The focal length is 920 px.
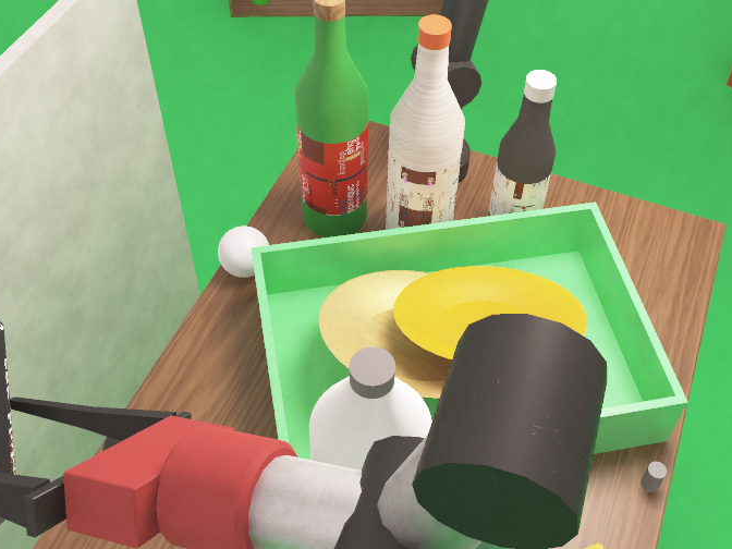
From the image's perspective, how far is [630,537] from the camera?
0.850m

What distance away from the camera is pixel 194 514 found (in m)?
0.428

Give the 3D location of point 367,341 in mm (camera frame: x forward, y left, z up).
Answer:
(922, -2, -67)

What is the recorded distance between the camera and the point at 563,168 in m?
2.223

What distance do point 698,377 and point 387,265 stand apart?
1081 millimetres

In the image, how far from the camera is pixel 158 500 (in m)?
0.436

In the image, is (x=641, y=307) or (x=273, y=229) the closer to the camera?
(x=641, y=307)

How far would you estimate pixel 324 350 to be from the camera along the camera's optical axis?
97.5 centimetres

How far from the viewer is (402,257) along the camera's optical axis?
3.323ft

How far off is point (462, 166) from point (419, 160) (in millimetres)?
196

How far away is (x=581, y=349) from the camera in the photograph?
1.112 ft

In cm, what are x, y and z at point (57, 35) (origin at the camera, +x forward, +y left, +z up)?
(109.3, 35.9, 27.9)

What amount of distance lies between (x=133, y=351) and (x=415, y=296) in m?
0.733

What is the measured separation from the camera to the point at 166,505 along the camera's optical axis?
434 millimetres

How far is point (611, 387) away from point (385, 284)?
26.0 cm

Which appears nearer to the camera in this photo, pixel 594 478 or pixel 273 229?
pixel 594 478

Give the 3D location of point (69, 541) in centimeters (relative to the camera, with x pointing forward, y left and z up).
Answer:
(84.7, 26.8, -24.2)

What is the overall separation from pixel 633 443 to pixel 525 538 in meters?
0.607

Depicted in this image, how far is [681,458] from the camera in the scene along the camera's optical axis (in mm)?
1739

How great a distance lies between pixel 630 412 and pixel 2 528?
920 millimetres
